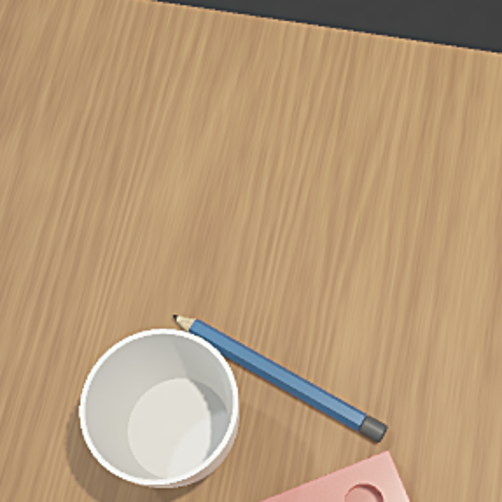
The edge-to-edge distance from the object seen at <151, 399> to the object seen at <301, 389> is 15 mm.
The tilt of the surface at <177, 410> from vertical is 90°.
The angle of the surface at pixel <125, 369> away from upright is 7°.
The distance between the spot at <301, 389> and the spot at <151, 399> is 69 mm.
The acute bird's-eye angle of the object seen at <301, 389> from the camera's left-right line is 32°.
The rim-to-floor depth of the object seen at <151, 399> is 50 mm.
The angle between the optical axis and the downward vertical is 23°.
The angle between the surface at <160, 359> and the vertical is 9°.
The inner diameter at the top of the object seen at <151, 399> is 60 mm.
